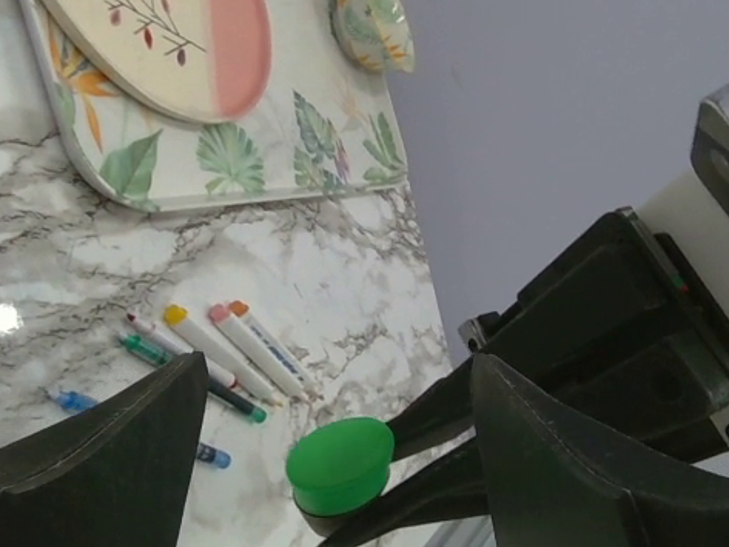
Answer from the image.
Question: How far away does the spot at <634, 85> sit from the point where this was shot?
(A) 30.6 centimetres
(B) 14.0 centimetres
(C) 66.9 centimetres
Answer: (C) 66.9 centimetres

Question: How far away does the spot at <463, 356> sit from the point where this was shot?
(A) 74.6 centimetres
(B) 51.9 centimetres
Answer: (A) 74.6 centimetres

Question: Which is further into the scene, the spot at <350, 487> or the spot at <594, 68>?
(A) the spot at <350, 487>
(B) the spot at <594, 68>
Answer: (B) the spot at <594, 68>

